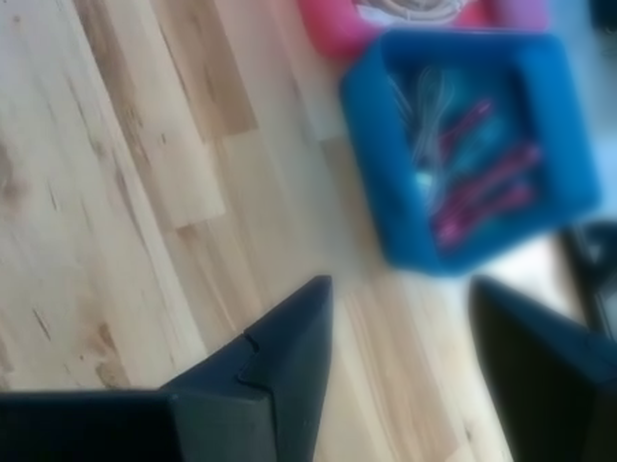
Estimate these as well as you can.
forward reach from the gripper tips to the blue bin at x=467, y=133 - 12.8 in.
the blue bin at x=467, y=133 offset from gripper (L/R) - Right by 3.3 in.
